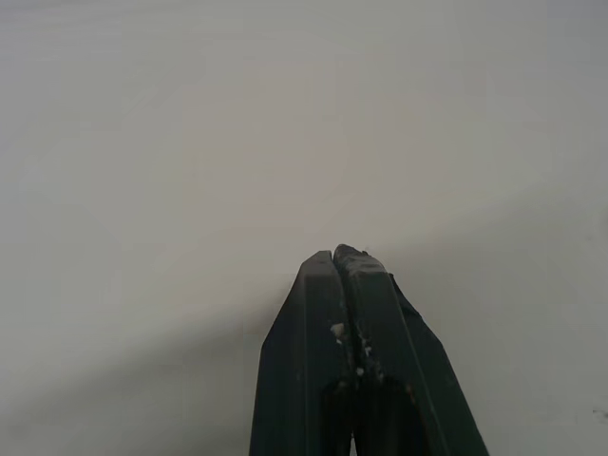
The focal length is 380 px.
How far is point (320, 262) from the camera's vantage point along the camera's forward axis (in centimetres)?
8.1

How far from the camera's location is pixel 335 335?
0.063 metres

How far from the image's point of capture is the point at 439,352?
0.062 metres

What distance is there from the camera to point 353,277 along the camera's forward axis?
72 mm

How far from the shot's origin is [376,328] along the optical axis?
62mm

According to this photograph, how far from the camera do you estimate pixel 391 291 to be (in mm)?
69

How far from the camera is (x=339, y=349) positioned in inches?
2.40

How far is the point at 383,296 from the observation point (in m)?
0.067
